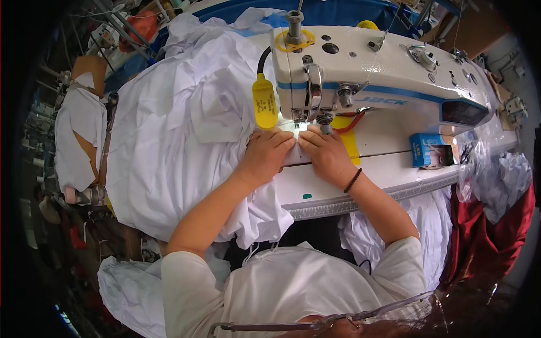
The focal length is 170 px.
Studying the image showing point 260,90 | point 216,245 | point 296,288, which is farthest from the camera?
point 216,245

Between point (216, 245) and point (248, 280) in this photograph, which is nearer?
point (248, 280)

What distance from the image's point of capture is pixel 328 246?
0.513m

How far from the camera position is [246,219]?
312mm

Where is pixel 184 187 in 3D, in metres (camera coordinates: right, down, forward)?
(-0.223, 0.045, 0.345)

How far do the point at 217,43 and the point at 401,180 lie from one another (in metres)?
0.577

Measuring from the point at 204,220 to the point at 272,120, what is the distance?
0.224 metres

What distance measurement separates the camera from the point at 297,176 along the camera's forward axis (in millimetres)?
358

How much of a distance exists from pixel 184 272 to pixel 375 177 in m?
0.407

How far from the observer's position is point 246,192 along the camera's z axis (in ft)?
1.054

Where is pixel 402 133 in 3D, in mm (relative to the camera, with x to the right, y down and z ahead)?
(300, -85, 356)

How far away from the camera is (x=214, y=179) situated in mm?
348

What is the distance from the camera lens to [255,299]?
194 millimetres

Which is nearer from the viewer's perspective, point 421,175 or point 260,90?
point 260,90

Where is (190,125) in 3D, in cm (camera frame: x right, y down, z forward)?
(-21.5, -9.7, 35.2)

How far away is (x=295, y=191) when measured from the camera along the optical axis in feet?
1.154

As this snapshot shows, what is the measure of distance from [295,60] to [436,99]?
20.1 centimetres

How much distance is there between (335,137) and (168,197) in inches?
15.76

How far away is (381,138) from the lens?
1.166 feet

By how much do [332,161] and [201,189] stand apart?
28.5 centimetres

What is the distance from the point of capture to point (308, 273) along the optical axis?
0.262 m

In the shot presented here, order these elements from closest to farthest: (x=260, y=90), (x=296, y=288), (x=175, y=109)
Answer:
(x=260, y=90) < (x=296, y=288) < (x=175, y=109)

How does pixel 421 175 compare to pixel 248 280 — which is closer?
pixel 248 280
